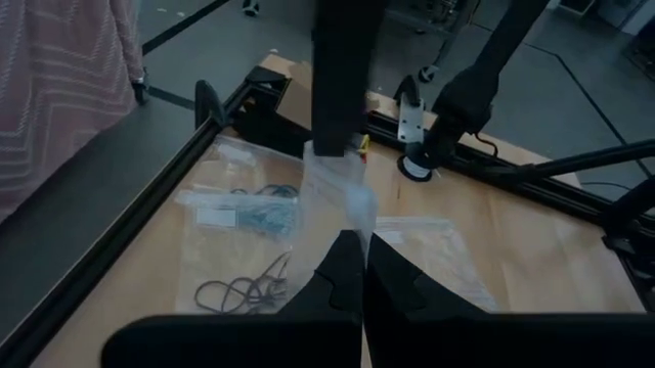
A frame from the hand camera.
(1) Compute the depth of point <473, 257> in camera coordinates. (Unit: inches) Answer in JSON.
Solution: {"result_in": 19.1}
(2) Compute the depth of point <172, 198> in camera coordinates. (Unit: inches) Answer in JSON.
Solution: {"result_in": 16.2}
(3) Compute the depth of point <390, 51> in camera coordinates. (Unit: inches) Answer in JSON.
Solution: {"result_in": 112.2}
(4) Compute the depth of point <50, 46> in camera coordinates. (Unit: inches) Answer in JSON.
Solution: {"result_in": 35.3}
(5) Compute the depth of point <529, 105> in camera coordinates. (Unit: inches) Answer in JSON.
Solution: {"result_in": 112.2}
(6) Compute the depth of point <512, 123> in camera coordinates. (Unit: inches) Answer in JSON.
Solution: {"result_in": 99.5}
